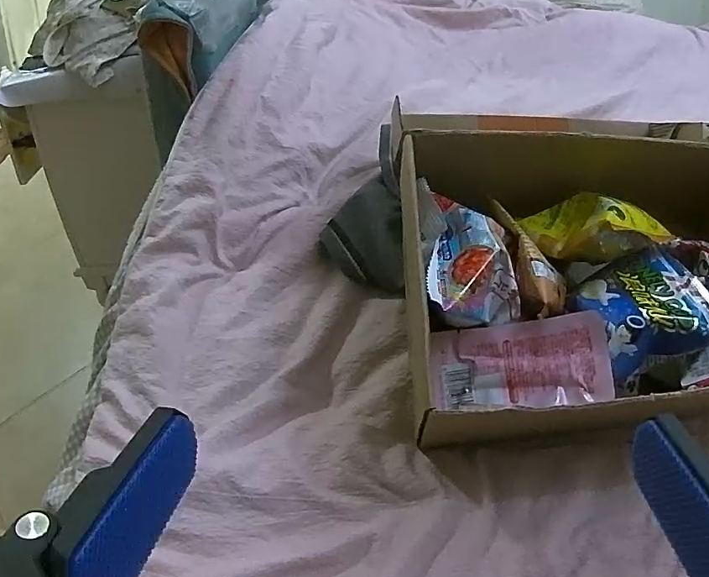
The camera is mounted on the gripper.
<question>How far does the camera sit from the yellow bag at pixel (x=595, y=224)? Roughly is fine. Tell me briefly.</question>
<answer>Measured from the camera, the yellow bag at pixel (x=595, y=224) is 30 cm away.</answer>
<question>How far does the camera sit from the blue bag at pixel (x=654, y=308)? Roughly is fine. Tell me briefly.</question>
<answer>Measured from the camera, the blue bag at pixel (x=654, y=308) is 27 cm away.</answer>
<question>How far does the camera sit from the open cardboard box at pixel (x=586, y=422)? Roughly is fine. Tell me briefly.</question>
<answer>Measured from the camera, the open cardboard box at pixel (x=586, y=422) is 27 cm away.</answer>
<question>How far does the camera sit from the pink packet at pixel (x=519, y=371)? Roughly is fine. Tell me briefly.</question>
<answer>Measured from the camera, the pink packet at pixel (x=519, y=371) is 29 cm away.</answer>
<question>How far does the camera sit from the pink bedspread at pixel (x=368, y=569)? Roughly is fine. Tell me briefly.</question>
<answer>Measured from the camera, the pink bedspread at pixel (x=368, y=569) is 25 cm away.</answer>
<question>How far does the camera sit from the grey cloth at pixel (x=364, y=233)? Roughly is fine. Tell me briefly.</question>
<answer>Measured from the camera, the grey cloth at pixel (x=364, y=233) is 43 cm away.</answer>
